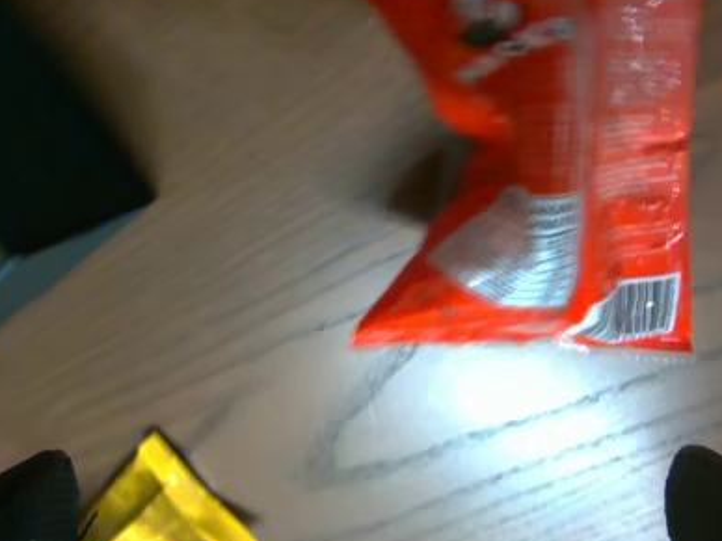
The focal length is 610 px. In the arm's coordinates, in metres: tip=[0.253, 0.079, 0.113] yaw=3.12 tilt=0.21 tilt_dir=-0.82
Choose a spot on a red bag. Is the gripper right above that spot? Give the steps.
Red bag: at (544, 28)
Where the gripper would land: (405, 321)
Error right in the image ≈ 0.030 m
Error up in the image ≈ 0.077 m
Image right, in the arm's axes = (cos(yaw), sin(yaw)) = (cos(3.12), sin(3.12)) = (-1.000, 0.022)
Image up, in the arm's axes = (-sin(yaw), cos(yaw)) = (-0.022, -1.000)
Move = error right · image right + error up · image up = 0.030 · (-1.000, 0.022) + 0.077 · (-0.022, -1.000) = (-0.032, -0.076) m
Target = tip + move = (0.253, 0.079) + (-0.032, -0.076) = (0.221, 0.003) m
Distance to move = √((-0.032)² + (-0.076)²) = 0.082 m
Lined up (within 0.02 m)? 0.082 ≥ 0.02, so no
